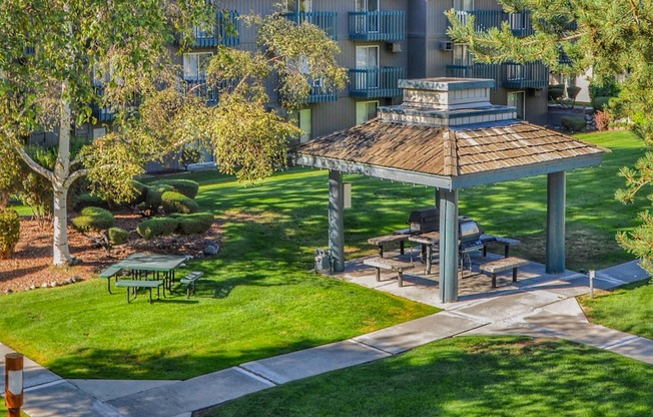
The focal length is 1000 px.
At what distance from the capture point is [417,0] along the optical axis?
44844 millimetres

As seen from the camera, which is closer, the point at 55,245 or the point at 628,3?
the point at 628,3

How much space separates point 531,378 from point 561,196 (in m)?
6.56

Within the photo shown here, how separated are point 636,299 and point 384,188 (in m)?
12.4

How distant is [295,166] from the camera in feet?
127

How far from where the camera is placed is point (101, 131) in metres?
36.4

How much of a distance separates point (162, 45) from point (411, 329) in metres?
6.89

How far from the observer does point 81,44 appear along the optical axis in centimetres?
1677

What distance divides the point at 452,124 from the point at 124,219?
9.53m

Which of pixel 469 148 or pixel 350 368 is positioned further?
pixel 469 148

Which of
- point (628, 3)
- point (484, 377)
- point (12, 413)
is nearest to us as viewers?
point (12, 413)

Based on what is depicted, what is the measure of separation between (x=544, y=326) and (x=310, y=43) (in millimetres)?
8470

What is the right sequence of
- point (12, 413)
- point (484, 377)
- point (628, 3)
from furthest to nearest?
point (484, 377) > point (628, 3) > point (12, 413)

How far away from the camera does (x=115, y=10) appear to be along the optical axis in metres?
16.7

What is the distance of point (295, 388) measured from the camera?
47.2ft

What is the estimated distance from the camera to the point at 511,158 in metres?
18.8

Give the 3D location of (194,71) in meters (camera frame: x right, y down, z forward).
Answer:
(-5.02, -5.21, 38.00)

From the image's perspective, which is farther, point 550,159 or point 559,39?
point 550,159

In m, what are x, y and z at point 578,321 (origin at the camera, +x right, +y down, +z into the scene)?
(4.47, 2.00, 17.70)

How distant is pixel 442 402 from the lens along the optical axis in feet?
45.0

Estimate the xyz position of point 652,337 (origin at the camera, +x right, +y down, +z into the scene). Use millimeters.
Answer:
(5488, 2167, 16797)

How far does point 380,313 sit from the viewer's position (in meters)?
18.1

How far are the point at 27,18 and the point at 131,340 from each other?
5.54m
